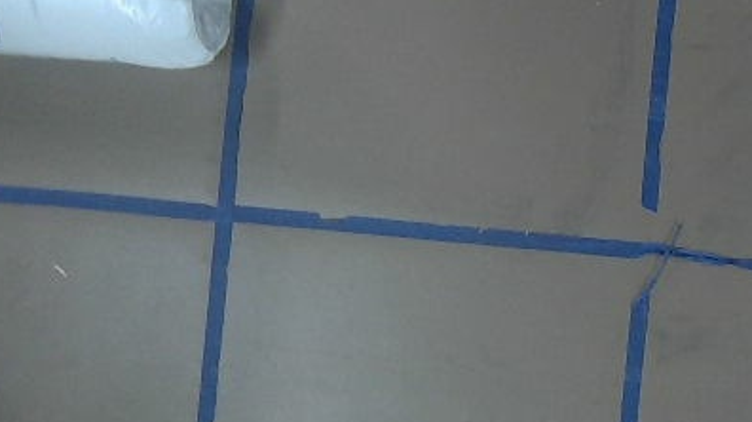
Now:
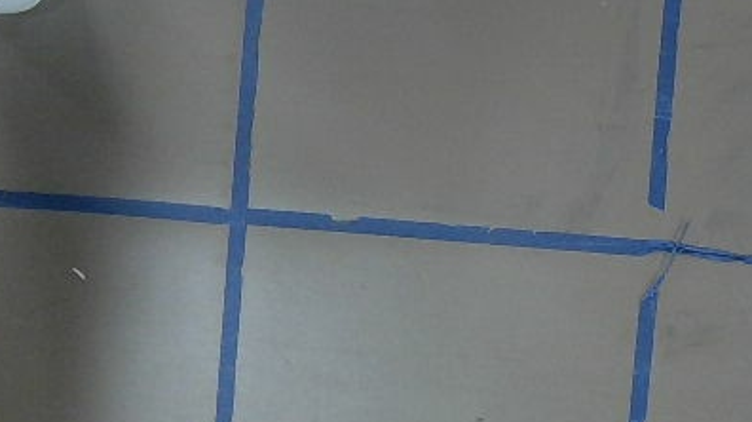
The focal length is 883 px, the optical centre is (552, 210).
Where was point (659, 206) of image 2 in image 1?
[652, 208]
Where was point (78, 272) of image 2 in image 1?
[60, 270]
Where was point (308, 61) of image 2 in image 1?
[299, 57]
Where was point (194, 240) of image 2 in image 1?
[179, 237]
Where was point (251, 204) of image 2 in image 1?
[238, 201]
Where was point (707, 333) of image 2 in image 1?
[700, 337]
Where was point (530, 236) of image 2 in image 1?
[522, 237]
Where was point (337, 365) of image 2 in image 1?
[322, 367]
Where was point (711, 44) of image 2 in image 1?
[706, 46]
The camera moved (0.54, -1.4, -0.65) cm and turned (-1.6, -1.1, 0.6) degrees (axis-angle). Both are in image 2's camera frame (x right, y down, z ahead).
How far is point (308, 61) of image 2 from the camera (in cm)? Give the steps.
In image 1: (299, 57)
Lens distortion: small
Without the rotation = (299, 57) rotated by (1.6, 1.1, -0.6) degrees = (314, 35)
Parallax in y = 35 - 61 = -26 px
Pixels from centre = 35 - 210 = -175 px
Depth = (focal length * move down - pixels from centre * move ahead) / parallax = (883 * (-1.4) - (-175) * (-0.65)) / (-26) = (-1236.2 - 113.75) / (-26) = -1349.95 / (-26) = 51.9 cm
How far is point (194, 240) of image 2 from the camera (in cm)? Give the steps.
In image 1: (179, 237)
Lens distortion: small
Without the rotation = (179, 237) rotated by (1.6, 1.1, -0.6) degrees = (199, 216)
Parallax in y = 216 - 240 = -24 px
Pixels from centre = 216 - 210 = 6 px
Depth = (focal length * move down - pixels from centre * move ahead) / parallax = (883 * (-1.4) - 6 * (-0.65)) / (-24) = (-1236.2 - (-3.9)) / (-24) = -1232.3 / (-24) = 51.3 cm
